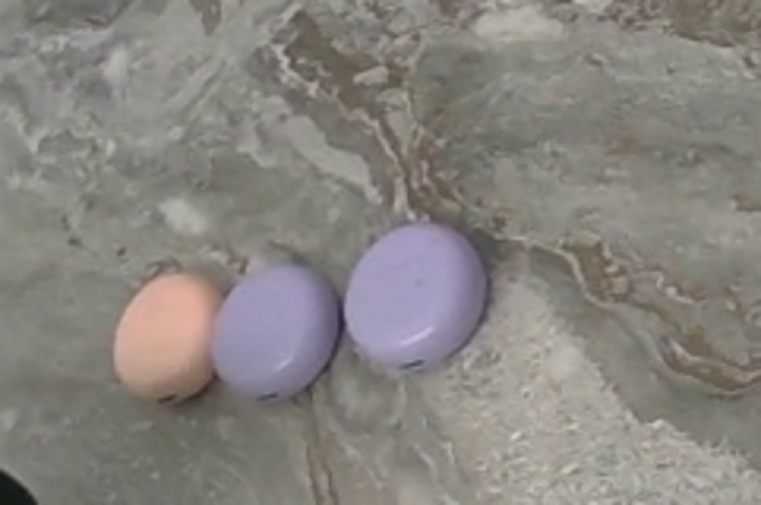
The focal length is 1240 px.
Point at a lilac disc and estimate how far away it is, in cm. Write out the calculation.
Position in the image: (276, 326)
Endpoints: (274, 263), (274, 399)
Span in pixels = 399 - 263 = 136 px
Physical span: about 4.9 cm
Distance from the camera = focal length * physical span / span in pixels = 1240 * 4.9 / 136 = 44.7 cm
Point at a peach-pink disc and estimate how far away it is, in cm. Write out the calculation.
Position in the image: (165, 332)
Endpoints: (158, 400), (174, 271)
Span in pixels = sqrt((174 - 158)^2 + (400 - 271)^2) = 130 px
Physical span: about 4.8 cm
Distance from the camera = focal length * physical span / span in pixels = 1240 * 4.8 / 130 = 45.8 cm
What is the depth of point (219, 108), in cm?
51.0
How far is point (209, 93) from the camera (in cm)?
51.6
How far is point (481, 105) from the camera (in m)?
0.432
